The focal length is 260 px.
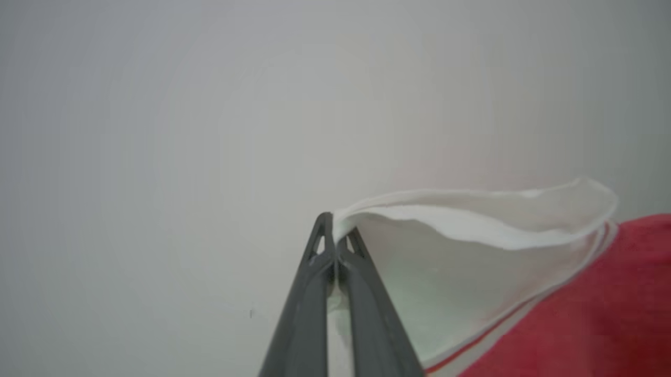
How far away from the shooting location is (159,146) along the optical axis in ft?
0.93

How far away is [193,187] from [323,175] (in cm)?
14.9

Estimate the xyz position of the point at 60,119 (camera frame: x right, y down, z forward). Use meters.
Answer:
(-0.296, -0.066, 0.268)

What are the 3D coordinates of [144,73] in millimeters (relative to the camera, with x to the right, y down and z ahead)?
(-203, -116, 275)

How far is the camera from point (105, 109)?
27.4cm

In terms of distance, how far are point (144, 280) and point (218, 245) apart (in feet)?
0.30

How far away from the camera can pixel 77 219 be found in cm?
27.7

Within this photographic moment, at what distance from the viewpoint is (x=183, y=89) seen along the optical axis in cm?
28.2

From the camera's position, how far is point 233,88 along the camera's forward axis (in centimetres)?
29.0

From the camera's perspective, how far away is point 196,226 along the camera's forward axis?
0.30 meters

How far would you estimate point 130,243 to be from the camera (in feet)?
0.94

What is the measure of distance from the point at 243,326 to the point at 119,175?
0.23 m

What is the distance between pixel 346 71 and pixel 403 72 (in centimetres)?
7.1

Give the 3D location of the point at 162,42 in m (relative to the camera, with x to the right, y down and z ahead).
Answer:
(-0.182, -0.150, 0.274)

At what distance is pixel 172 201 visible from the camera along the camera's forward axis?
29.0cm

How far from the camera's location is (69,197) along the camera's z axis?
10.84 inches

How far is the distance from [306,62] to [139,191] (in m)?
0.24

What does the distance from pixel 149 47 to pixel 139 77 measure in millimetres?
35
